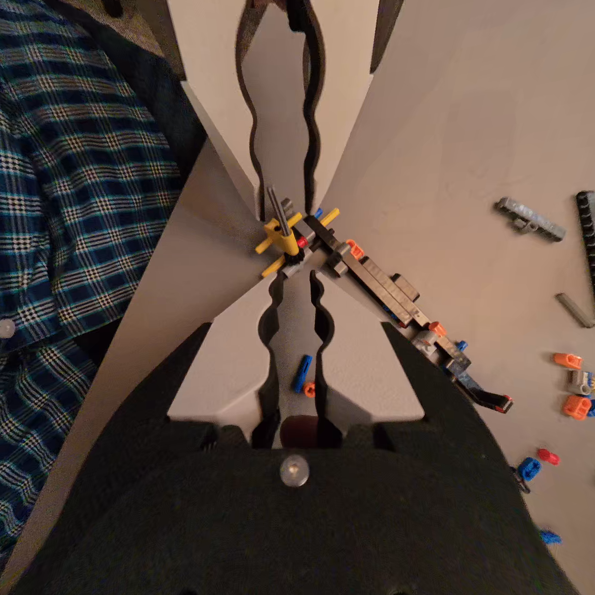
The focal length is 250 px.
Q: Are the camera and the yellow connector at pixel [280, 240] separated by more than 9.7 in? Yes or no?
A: no
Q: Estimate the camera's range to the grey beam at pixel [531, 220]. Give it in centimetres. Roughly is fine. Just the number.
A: 19
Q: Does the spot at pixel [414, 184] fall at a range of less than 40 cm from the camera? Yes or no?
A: yes
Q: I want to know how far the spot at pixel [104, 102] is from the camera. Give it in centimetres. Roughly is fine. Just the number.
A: 17
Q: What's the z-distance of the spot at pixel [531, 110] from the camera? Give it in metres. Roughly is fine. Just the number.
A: 0.21
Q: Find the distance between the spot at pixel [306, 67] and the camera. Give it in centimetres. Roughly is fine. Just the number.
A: 13
